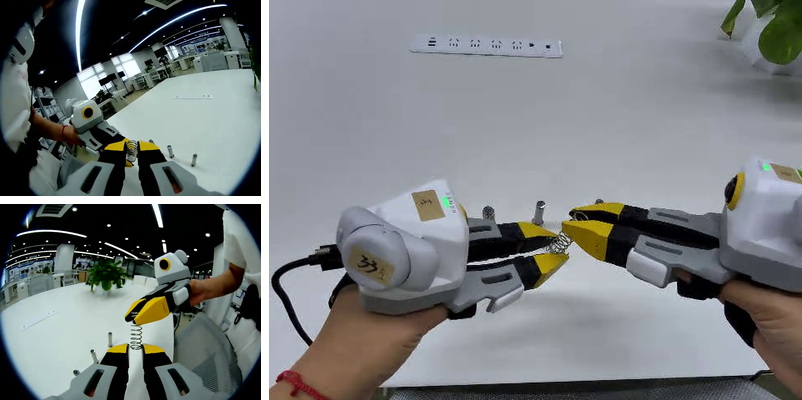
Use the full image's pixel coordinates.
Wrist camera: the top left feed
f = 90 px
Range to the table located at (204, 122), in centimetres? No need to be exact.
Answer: Approximately 25 cm.
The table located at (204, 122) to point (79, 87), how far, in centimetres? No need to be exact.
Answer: Approximately 485 cm.
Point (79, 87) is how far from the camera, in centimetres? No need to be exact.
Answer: Approximately 390 cm.
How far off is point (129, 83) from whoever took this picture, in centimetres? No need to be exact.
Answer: Approximately 525 cm.
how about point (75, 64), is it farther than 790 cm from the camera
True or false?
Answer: False.
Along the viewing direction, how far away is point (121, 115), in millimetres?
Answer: Approximately 733 mm.
